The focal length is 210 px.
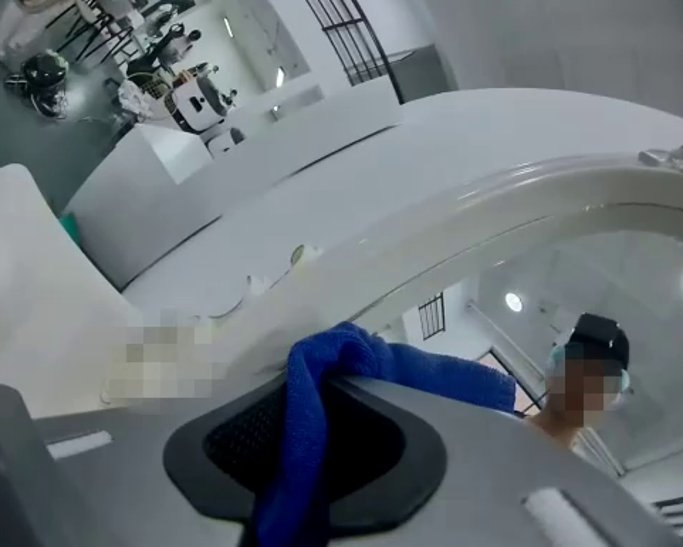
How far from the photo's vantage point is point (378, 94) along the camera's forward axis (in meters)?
0.880

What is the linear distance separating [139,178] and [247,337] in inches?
46.57

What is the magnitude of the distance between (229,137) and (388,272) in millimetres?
2742

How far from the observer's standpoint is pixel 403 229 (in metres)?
0.167

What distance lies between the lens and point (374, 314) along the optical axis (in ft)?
0.541

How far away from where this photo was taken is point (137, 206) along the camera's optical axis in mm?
765

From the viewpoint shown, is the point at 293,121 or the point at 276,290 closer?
the point at 276,290

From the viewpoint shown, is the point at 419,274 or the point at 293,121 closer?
the point at 419,274

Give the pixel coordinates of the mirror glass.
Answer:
(629, 272)

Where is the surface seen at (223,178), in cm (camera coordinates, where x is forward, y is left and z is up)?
(86.9, 55.3, 45.7)

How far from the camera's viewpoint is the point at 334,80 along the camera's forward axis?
2620mm

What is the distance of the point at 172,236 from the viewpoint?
901mm

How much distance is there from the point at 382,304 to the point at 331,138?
1032mm

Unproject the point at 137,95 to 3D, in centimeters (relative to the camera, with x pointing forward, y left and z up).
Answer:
(105.3, 181.7, 164.8)

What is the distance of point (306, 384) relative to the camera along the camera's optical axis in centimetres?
9.1

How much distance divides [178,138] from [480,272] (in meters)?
1.691

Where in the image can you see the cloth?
(298, 451)

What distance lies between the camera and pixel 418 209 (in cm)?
17.6

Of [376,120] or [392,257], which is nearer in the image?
[392,257]
